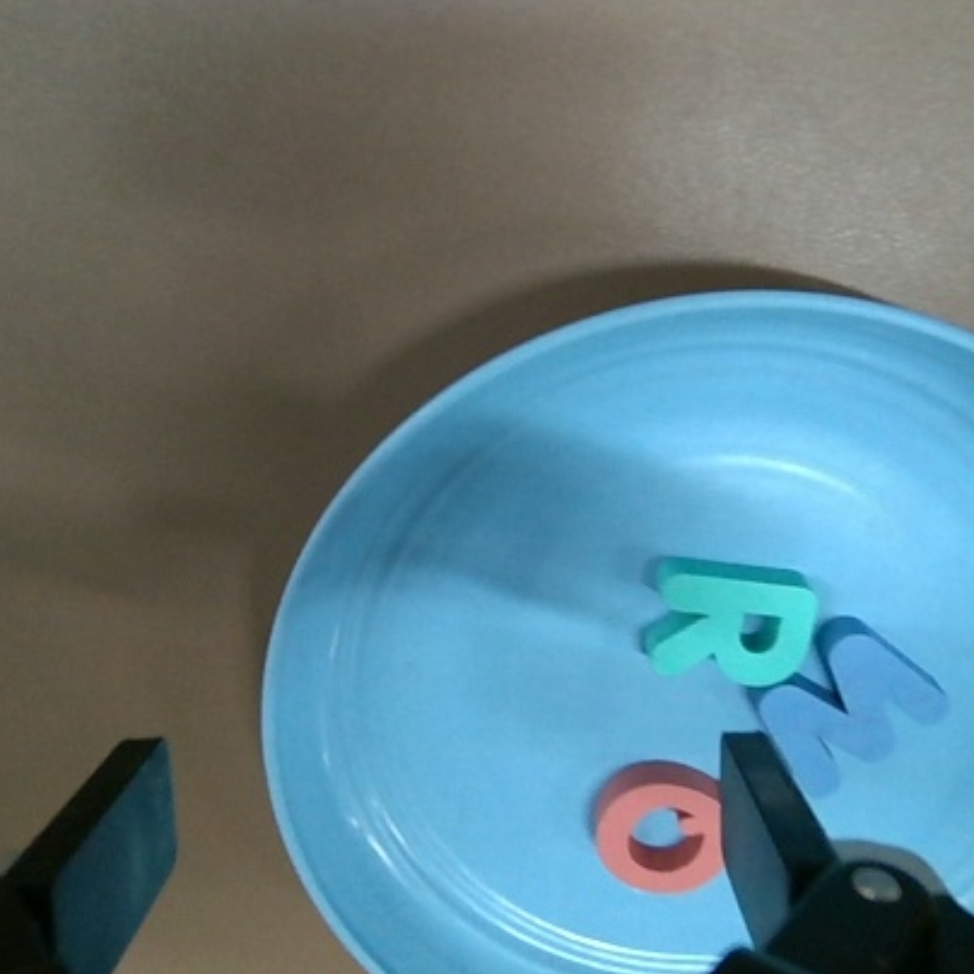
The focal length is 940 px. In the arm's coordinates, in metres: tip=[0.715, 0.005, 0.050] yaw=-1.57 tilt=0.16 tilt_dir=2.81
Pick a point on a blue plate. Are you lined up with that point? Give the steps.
Blue plate: at (464, 685)
Where the gripper would land: (469, 621)
Offset right in the image ~ -0.002 m
Offset up in the image ~ -0.017 m
Image right, in the arm's axes = (cos(yaw), sin(yaw)) = (cos(-1.57), sin(-1.57)) = (0.001, -1.000)
Image up, in the arm's axes = (-sin(yaw), cos(yaw)) = (1.000, 0.001)
Move = offset right * image right + offset up * image up = -0.002 * (0.001, -1.000) + (-0.017) * (1.000, 0.001) = (-0.017, 0.002) m
Goal = tip + move = (0.715, 0.005) + (-0.017, 0.002) = (0.698, 0.007) m
Length of the move = sqrt((-0.017)**2 + 0.002**2) = 0.017 m
Lined up (within 0.02 m)? 0.017 < 0.02, so yes
